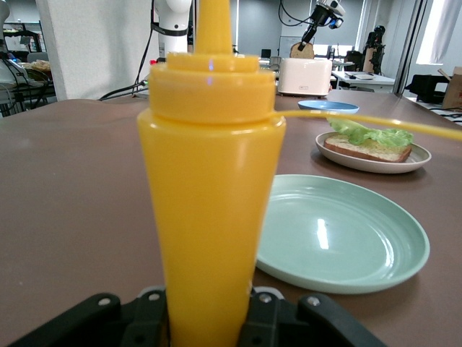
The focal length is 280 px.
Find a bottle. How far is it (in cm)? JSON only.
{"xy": [210, 196], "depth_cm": 8.3}
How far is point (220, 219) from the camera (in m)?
0.087
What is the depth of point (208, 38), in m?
0.078
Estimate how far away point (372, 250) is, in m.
0.267
